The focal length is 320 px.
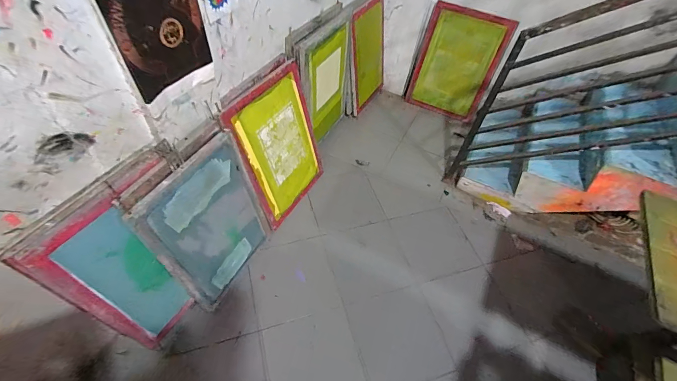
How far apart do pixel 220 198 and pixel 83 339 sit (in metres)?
0.759

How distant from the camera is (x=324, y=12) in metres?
1.891

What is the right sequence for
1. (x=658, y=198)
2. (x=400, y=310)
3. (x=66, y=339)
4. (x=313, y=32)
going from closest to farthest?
1. (x=658, y=198)
2. (x=66, y=339)
3. (x=400, y=310)
4. (x=313, y=32)

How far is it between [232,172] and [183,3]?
0.627 metres

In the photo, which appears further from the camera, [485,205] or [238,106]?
[485,205]

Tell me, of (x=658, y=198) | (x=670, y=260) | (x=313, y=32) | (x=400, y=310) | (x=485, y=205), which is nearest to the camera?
(x=670, y=260)

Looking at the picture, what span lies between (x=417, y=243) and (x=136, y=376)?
157.3cm

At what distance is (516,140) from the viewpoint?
2243 millimetres

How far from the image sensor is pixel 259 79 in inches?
60.88

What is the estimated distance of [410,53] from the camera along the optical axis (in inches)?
106.11

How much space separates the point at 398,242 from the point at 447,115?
1.343 metres

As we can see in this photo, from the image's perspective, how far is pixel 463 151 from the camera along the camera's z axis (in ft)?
7.067

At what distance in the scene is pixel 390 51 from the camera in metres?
2.702

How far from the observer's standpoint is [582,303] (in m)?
1.562

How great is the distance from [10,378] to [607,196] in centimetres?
277.1

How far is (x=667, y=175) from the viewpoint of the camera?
1676 millimetres

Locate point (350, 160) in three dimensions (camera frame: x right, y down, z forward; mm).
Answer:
(85, -219, 2312)

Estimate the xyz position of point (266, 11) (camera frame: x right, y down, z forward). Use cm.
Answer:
(-32.4, -80.7, 145.2)

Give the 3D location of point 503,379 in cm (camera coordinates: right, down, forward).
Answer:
(73.4, 83.8, 143.0)

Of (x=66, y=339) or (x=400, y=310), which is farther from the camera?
(x=400, y=310)

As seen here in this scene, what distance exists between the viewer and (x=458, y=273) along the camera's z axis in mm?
1888

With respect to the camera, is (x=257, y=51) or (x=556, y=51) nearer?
(x=257, y=51)

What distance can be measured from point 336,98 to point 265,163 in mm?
941
